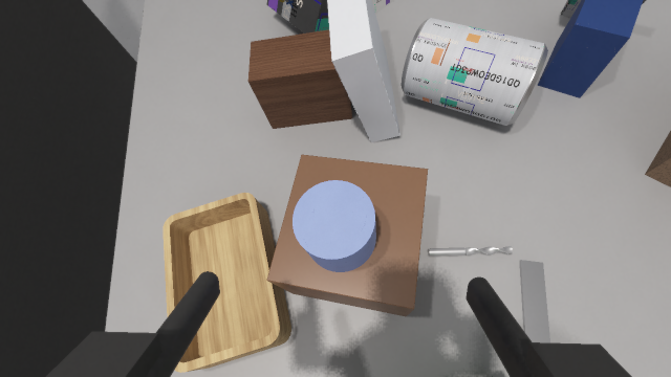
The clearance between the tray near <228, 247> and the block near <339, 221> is 0.7 centimetres.
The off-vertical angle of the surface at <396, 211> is 90°.
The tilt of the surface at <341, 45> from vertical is 78°.
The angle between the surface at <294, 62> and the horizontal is 0°.
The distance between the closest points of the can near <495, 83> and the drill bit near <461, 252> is 11.1 centimetres.
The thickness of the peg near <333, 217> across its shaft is 4.8 centimetres.
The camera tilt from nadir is 26°.
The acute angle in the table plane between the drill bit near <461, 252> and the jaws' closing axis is 1°.
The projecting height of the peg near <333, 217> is 3.9 centimetres.
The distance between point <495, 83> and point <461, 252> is 14.6 centimetres.
